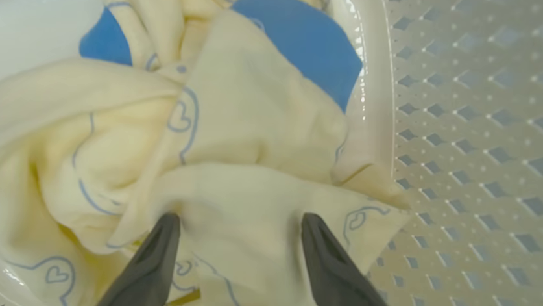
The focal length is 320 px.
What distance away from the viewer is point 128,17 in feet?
0.480

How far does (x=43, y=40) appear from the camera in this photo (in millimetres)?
175

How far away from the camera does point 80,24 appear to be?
0.174 meters

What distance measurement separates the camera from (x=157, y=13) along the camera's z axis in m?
0.148

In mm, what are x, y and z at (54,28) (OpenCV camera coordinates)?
(-123, -71, 174)

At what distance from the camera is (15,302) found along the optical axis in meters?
0.183

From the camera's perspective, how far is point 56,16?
17.1 centimetres

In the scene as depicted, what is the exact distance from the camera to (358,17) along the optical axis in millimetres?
200

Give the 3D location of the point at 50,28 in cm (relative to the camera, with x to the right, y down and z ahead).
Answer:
(-12.6, -7.1, 17.3)

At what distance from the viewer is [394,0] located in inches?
7.69

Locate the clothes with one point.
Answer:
(230, 144)
